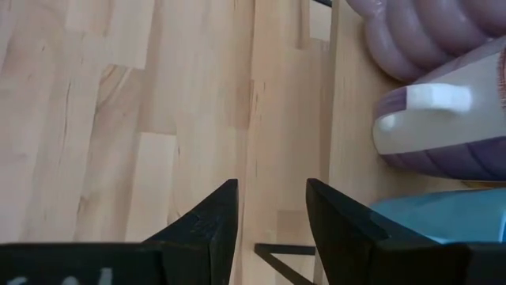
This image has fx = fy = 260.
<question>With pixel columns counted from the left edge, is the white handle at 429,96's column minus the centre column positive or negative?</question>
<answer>Positive.</answer>
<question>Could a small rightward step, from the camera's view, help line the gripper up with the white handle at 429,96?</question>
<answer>Yes.</answer>
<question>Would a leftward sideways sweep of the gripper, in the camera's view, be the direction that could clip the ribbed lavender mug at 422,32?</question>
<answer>No.</answer>
